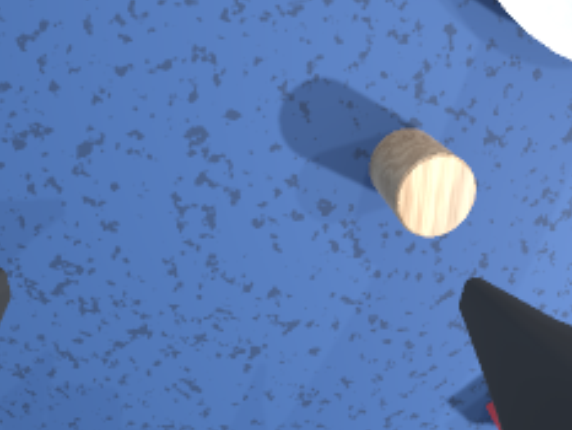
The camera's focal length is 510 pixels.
> between the spot at x=263, y=315 and the cylinder near x=423, y=183 which is further from camera
the spot at x=263, y=315
> Which is further into the scene, the spot at x=533, y=180 or the spot at x=214, y=109?
the spot at x=533, y=180
> Need depth of the spot at x=212, y=303 from the camera. (Unit: centimeters)
about 30 cm
> Judging from the image, how far is the cylinder near x=423, y=183 from the spot at x=214, y=109? (Unit: centimeters)
about 11 cm
> Quick one: the spot at x=524, y=101 or the spot at x=128, y=13, which is farther out from the camera?
the spot at x=524, y=101
> Give me the range from the camera to the spot at x=281, y=13. (Unit: centimeters)
about 24 cm
